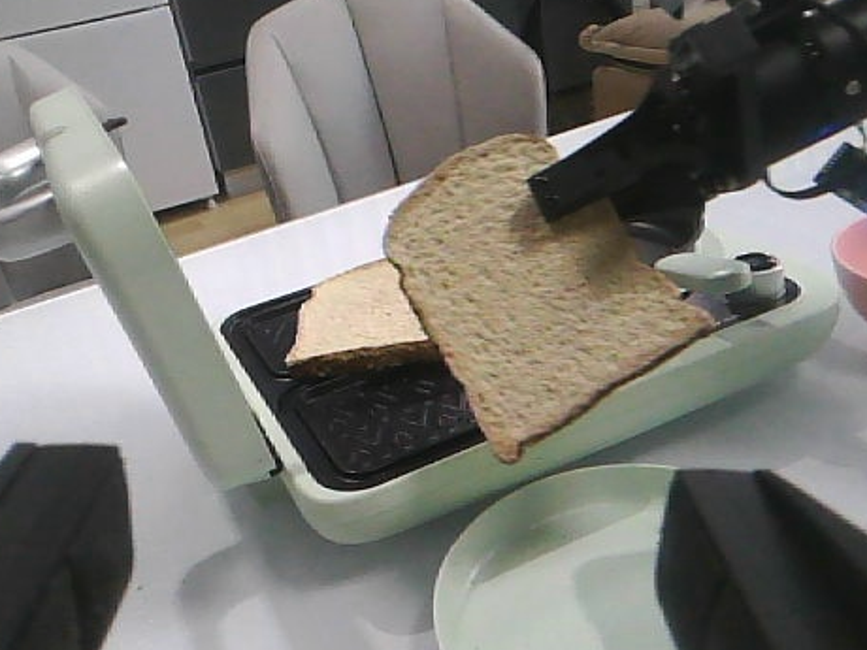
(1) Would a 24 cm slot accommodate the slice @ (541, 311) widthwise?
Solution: yes
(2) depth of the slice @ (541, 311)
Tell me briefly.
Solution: The range from the camera to the slice @ (541, 311) is 40.0 cm.
